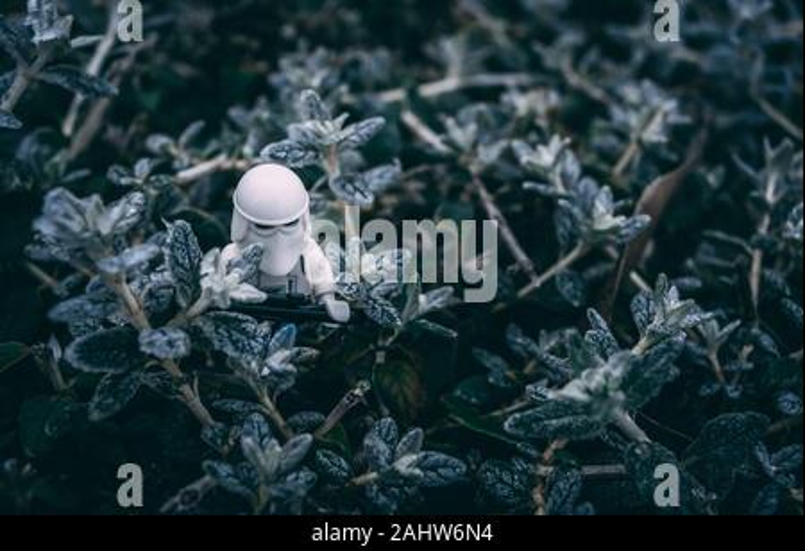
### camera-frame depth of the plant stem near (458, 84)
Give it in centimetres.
About 32.3 centimetres

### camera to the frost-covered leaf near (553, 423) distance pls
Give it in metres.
About 0.220 metres

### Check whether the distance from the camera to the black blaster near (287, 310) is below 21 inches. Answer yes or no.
Yes

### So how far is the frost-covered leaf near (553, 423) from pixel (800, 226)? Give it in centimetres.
About 7.3 centimetres

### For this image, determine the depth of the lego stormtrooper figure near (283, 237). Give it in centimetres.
About 22.6 centimetres

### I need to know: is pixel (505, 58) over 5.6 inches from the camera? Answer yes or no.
Yes

